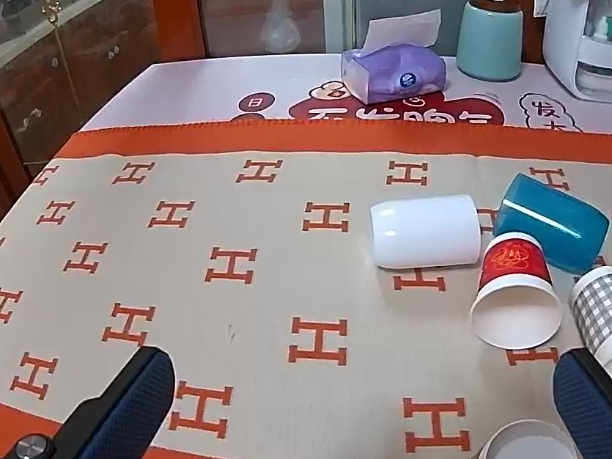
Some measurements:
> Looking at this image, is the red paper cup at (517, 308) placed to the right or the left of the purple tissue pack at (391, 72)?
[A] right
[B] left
A
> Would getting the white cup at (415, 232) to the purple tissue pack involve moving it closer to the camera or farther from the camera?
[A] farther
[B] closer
A
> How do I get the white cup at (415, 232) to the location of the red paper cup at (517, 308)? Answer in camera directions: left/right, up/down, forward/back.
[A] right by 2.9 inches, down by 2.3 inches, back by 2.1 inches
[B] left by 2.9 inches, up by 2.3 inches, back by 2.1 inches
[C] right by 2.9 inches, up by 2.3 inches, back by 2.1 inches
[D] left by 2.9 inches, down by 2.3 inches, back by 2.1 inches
A
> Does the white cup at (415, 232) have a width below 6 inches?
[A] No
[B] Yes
B
